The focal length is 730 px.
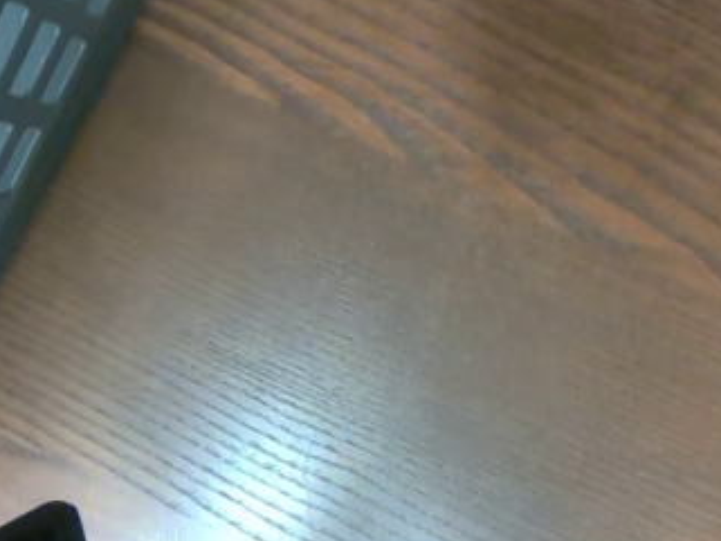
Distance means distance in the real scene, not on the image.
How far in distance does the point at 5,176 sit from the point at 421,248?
16.0 cm

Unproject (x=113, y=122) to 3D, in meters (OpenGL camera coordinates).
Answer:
(-0.106, 0.064, -0.328)

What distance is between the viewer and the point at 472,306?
12.26 inches

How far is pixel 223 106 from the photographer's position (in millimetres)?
322

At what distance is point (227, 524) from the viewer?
0.327 meters

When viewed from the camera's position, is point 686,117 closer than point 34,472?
Yes

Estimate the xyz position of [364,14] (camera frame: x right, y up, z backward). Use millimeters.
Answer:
(3, 109, -314)

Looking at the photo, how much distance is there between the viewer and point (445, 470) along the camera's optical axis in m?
0.315

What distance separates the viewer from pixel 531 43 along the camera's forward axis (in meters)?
0.306

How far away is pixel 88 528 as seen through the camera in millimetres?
334

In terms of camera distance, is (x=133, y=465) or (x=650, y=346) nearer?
(x=650, y=346)

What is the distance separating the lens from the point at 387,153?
0.314m

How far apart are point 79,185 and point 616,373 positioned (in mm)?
247

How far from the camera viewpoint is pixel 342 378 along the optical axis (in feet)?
1.047

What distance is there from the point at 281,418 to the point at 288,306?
1.95 inches

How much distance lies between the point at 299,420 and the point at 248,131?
127 millimetres

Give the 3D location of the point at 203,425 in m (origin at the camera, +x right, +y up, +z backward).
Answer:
(-0.068, -0.068, -0.327)

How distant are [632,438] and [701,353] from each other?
0.048m

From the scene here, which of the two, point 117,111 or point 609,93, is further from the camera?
point 117,111

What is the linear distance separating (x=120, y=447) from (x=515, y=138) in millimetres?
220

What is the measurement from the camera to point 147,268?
328 mm
